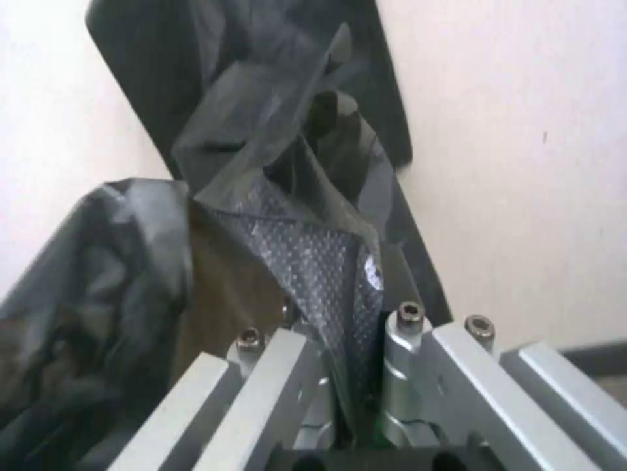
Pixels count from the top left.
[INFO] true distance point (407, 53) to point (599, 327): 19.0 in.
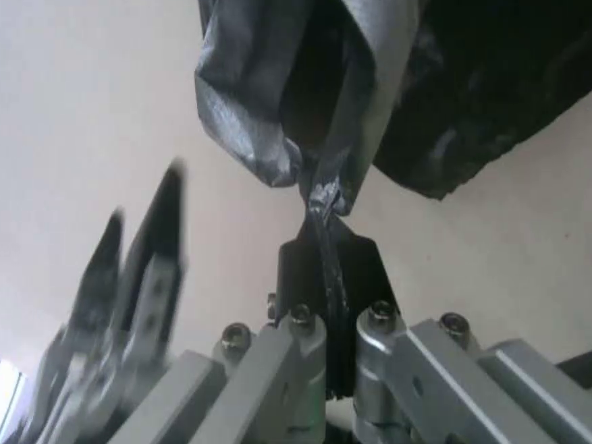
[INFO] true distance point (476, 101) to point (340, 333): 8.8 in.
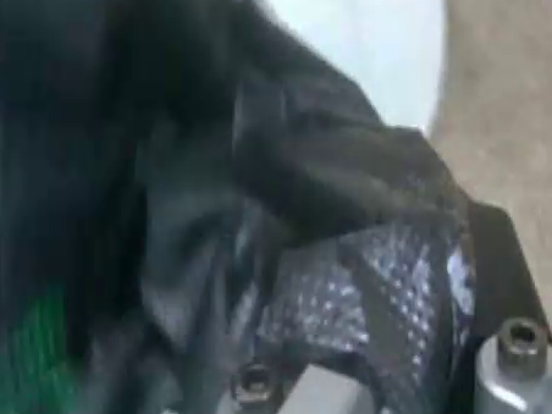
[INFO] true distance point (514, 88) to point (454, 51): 1.7 in.
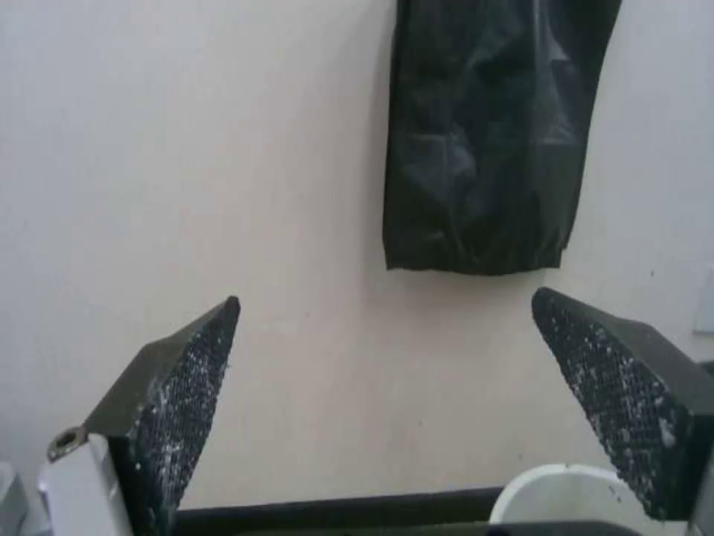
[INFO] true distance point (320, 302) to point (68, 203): 12.8 in.
